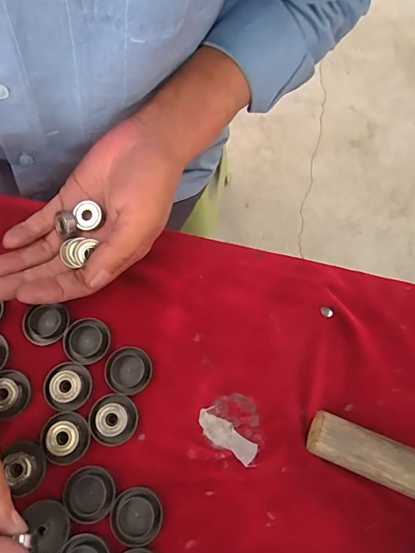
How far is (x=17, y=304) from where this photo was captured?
0.974 ft

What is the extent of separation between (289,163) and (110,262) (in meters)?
0.999

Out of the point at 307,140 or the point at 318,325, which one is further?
the point at 307,140

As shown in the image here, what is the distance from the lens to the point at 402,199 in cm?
110.9

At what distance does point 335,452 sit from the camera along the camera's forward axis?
24.6 cm

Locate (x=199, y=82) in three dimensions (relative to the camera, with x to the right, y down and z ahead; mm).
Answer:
(-6, -145, 293)

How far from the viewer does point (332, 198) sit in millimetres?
1119

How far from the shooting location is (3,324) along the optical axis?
0.954 feet

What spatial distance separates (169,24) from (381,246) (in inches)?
40.47

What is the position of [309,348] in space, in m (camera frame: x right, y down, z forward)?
(0.077, 0.055, 0.295)

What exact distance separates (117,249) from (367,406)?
0.209 meters

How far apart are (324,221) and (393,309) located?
0.850m

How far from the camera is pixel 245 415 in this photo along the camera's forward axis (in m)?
0.277

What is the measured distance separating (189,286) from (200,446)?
0.115m

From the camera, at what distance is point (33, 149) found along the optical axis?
321mm

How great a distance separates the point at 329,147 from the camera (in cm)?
124.1

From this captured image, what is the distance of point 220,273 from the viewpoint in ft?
1.023

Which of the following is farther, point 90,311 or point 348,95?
point 348,95

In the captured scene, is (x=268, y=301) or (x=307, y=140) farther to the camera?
(x=307, y=140)

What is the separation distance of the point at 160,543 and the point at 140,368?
0.367ft

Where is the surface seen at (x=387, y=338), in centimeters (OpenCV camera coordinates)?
(13.5, 4.7, 29.4)

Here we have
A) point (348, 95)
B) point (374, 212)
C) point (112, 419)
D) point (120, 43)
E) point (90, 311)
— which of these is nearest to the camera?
point (120, 43)

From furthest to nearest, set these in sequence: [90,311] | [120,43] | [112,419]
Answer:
[90,311] > [112,419] > [120,43]
